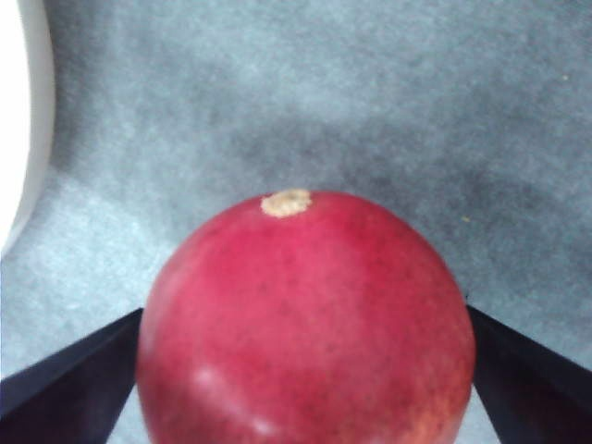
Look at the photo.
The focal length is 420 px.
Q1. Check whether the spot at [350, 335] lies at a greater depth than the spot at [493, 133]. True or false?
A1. False.

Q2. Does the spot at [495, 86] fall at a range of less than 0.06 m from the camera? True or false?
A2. False.

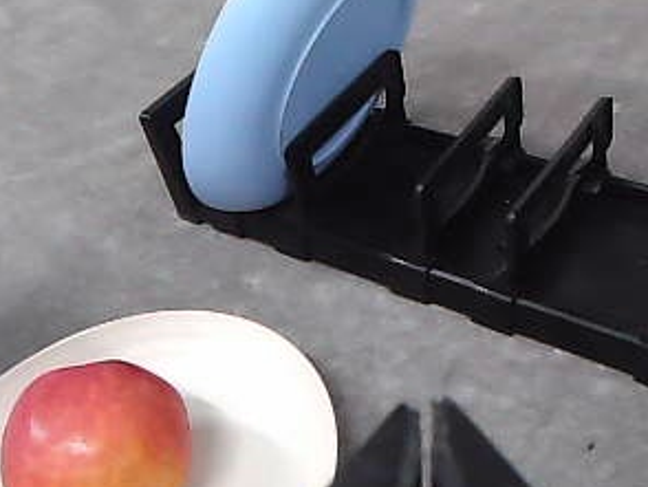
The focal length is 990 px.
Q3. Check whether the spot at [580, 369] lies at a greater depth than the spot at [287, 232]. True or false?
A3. False.

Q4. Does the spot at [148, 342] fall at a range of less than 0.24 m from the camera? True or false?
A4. False.

